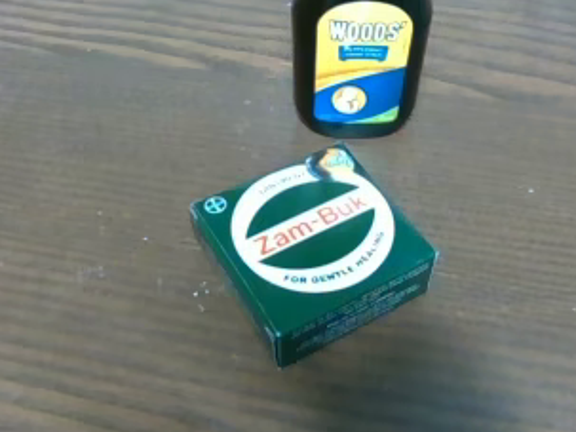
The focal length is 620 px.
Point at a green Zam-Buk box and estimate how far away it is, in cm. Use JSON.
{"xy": [324, 255], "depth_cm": 20.9}
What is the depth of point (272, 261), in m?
0.21
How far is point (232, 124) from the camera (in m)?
0.27
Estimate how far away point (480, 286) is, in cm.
23.4
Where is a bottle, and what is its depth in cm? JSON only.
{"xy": [362, 2], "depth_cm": 21.9}
